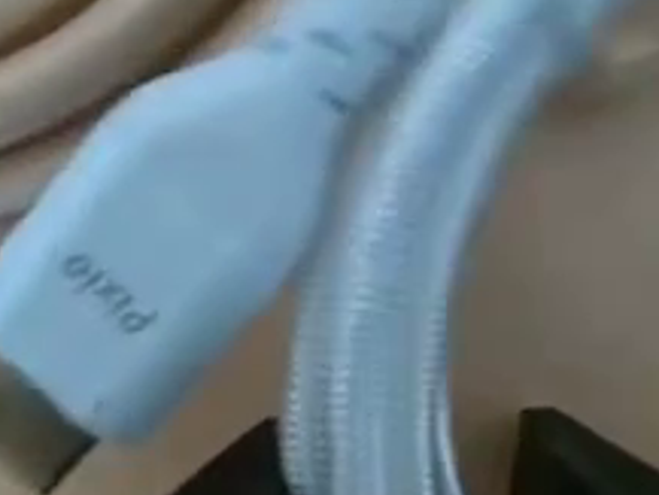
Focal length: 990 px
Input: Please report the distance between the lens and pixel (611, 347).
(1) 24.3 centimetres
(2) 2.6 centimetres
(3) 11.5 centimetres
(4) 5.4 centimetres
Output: 3
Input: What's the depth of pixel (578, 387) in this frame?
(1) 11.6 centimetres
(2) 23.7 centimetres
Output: 1
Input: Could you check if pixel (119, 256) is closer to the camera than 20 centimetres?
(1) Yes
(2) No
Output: 1
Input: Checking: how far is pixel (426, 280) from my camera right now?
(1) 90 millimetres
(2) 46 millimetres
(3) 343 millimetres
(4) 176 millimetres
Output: 1
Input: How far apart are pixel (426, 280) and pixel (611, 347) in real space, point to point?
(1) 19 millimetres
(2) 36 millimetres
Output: 2
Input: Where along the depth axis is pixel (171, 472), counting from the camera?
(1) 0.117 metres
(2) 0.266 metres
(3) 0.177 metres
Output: 1
